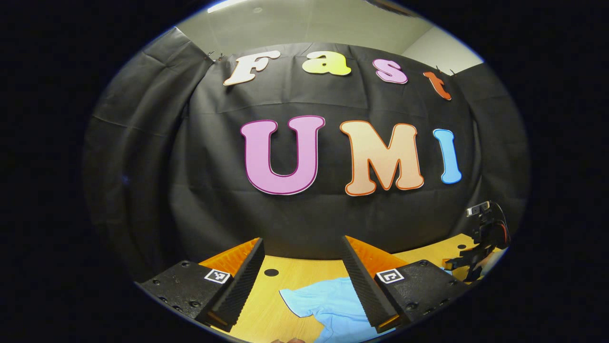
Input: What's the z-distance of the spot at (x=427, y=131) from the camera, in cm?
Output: 46.3 centimetres.
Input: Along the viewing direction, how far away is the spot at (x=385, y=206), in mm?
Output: 464 millimetres.
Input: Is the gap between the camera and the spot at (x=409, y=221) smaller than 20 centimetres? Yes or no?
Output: No.
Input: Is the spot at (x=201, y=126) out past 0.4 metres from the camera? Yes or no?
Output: Yes.
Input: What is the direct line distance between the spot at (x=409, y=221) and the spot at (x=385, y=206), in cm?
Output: 13.9 centimetres.
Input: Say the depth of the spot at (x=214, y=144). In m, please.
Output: 0.550 metres.
